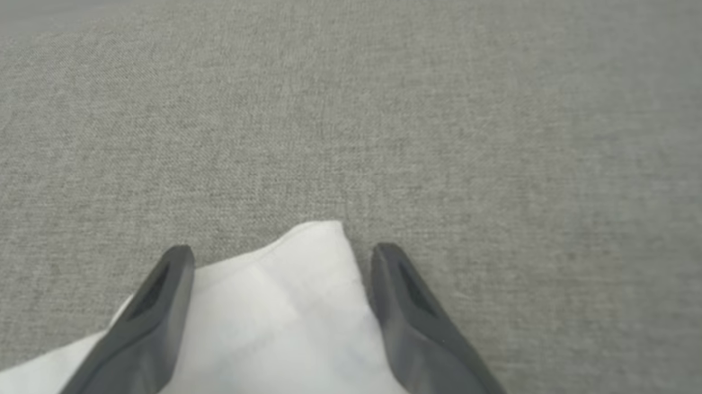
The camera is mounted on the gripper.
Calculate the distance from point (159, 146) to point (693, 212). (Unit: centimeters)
Roughly 12.2 centimetres
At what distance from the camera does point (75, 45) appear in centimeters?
Roughly 15.2 centimetres
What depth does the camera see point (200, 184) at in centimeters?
Roughly 11.0 centimetres
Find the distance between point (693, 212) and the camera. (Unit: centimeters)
Roughly 9.3 centimetres
